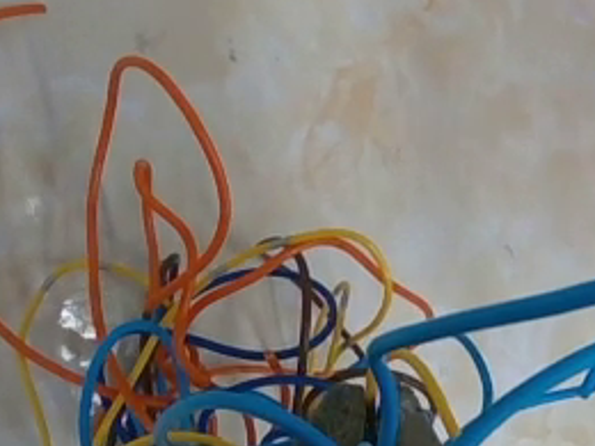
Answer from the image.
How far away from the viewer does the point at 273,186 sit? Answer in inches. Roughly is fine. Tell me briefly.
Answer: The depth of the point at 273,186 is 9 in.
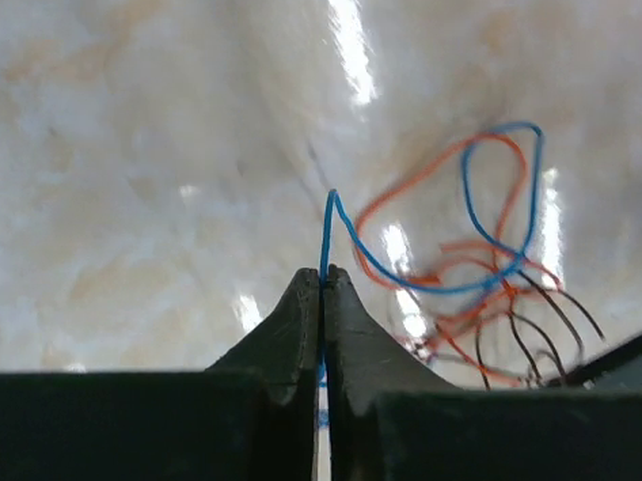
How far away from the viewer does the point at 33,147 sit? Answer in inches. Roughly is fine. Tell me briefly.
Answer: The depth of the point at 33,147 is 6 in.
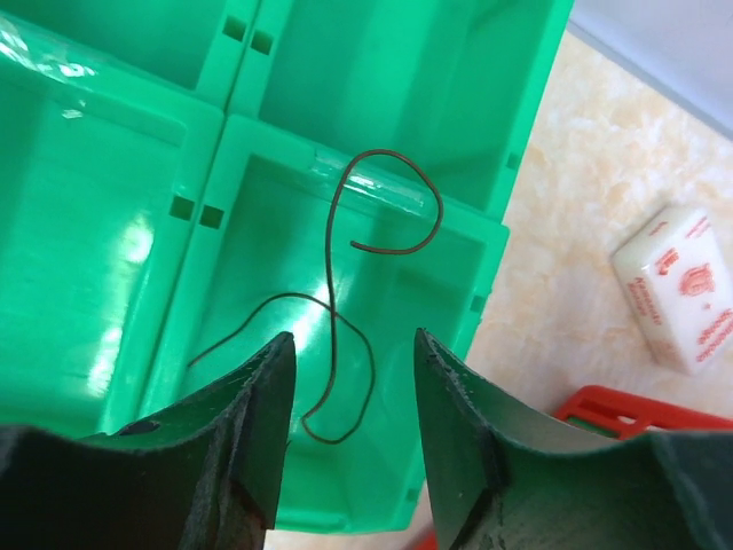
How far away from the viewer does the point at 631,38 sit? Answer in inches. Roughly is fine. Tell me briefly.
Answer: The depth of the point at 631,38 is 12 in.
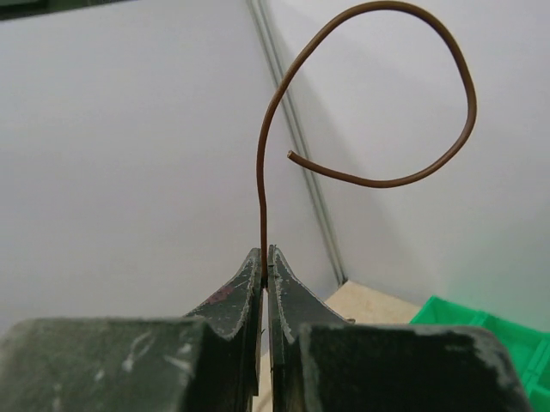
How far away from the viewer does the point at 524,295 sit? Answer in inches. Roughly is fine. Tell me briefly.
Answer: The depth of the point at 524,295 is 27 in.
